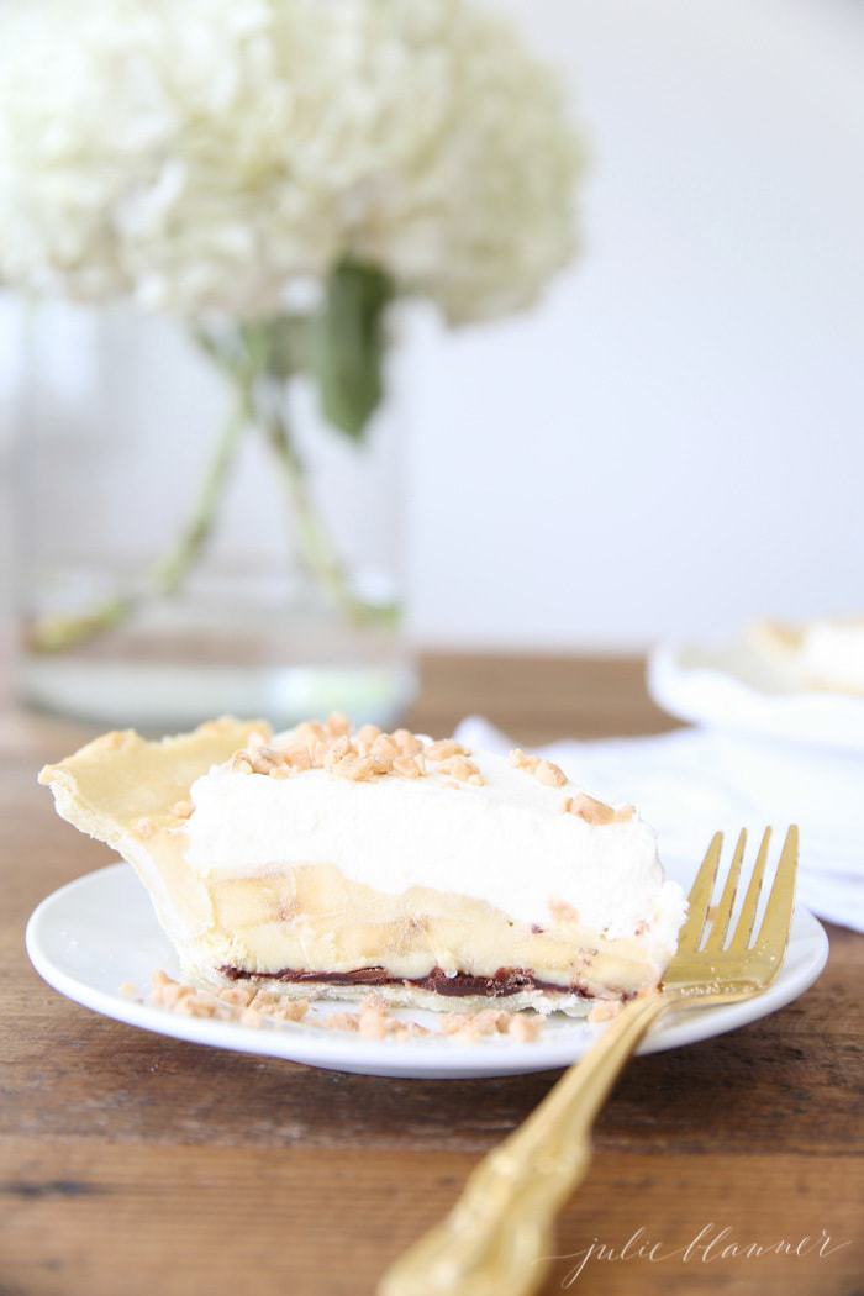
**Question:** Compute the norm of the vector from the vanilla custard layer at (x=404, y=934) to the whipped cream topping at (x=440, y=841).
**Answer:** 2.4 centimeters

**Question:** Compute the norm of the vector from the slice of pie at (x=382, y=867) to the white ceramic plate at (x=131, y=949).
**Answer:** 6.0 centimeters

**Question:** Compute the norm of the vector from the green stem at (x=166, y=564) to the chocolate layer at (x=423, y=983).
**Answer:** 35.1 centimeters

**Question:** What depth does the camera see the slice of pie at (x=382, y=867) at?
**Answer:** 51.7 centimeters

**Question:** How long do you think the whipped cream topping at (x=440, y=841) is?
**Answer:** 10.9 centimeters

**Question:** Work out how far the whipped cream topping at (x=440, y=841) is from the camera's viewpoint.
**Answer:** 51.3 centimeters

